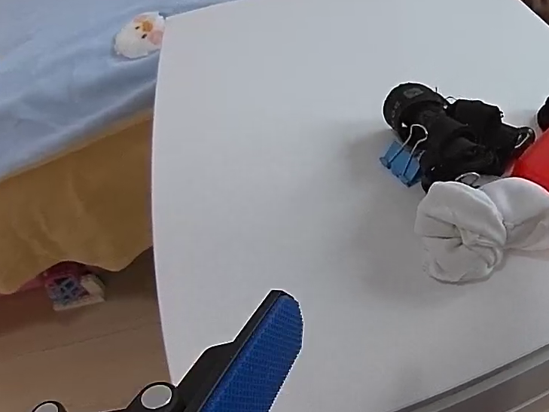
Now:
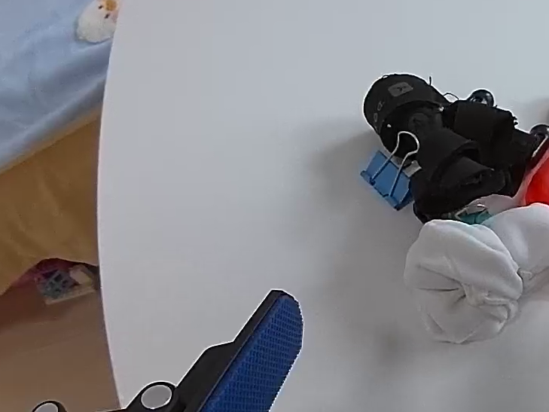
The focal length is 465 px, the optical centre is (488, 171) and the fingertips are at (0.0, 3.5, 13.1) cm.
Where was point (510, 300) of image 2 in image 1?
[497, 245]
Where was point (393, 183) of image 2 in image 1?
[406, 165]
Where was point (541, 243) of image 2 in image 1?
[521, 202]
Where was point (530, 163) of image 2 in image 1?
[514, 152]
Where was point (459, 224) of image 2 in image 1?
[458, 184]
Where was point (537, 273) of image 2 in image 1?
[517, 224]
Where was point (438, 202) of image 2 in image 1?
[442, 173]
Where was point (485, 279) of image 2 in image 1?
[477, 224]
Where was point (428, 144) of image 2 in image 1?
[434, 127]
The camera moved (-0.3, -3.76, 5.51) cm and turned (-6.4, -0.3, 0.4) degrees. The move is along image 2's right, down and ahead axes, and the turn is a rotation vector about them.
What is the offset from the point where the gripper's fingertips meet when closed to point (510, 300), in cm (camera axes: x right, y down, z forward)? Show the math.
Match in image 1: (497, 245)
Lens distortion: small
With the camera's turn undone = (497, 245) rotated by (6.4, 0.3, -0.4) degrees = (500, 192)
Disparity in y = 192 − 300 = -108 px
Pixels from centre = 192 − 171 = 21 px
Depth = (focal length × move down − pixels from centre × move ahead) / disparity = (465 × (-3.76) − 21 × 5.51) / (-108) = (-1748.4 − 115.71) / (-108) = -1864.11 / (-108) = 17.3 cm
Right of the camera ≈ 0.8 cm
Down from the camera ≈ 5.0 cm
Offset = (right, down, depth) − fingertips = (0.8, 5.0, 17.3) − (0.0, 3.5, 13.1) = (0.8, 1.5, 4.2) cm
If I closed now, would that point be between the fingertips? no
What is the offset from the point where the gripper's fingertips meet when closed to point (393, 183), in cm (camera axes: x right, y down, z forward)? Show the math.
Match in image 1: (406, 165)
Lens distortion: small
With the camera's turn undone = (406, 165) rotated by (6.4, 0.3, -0.4) degrees = (408, 113)
Disparity in y = 113 − 183 = -70 px
Pixels from centre = 113 − 171 = -58 px
Depth = (focal length × move down − pixels from centre × move ahead) / disparity = (465 × (-3.76) − (-58) × 5.51) / (-70) = (-1748.4 − (-319.58)) / (-70) = -1428.82 / (-70) = 20.4 cm
Right of the camera = (x − centre x) × depth / focal length = (393 − 488) × 20.4 / 465 = -4.2 cm
Down from the camera = (y − centre y) × depth / focal length = (183 − 171) × 20.4 / 465 = 0.5 cm
Offset = (right, down, depth) − fingertips = (-4.2, 0.5, 20.4) − (0.0, 3.5, 13.1) = (-4.2, -3.0, 7.3) cm
If I closed now, would that point be between the fingertips? no
